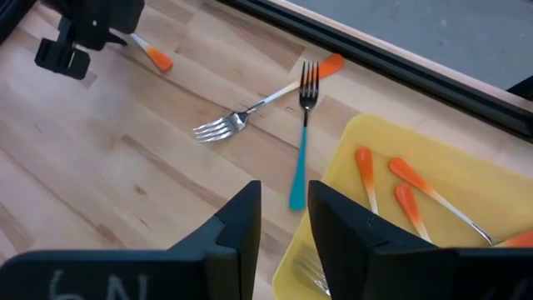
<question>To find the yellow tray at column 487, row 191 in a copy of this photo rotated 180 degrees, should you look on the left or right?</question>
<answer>left</answer>
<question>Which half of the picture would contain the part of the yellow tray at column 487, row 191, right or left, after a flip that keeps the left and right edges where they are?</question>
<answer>right</answer>
